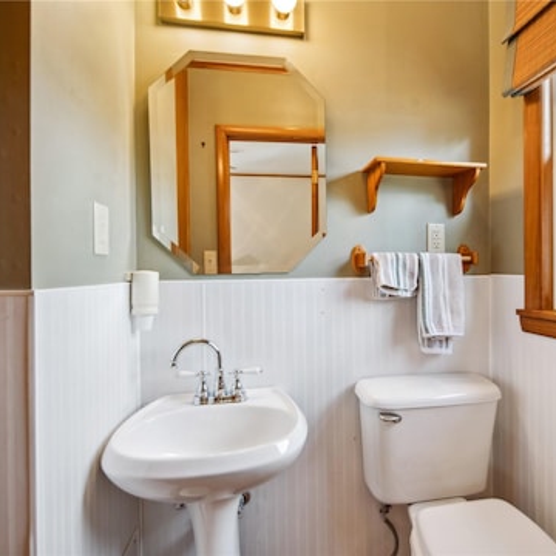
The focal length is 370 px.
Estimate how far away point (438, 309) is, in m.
1.250
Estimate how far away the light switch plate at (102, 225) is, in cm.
90.0
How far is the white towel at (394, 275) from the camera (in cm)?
121.9
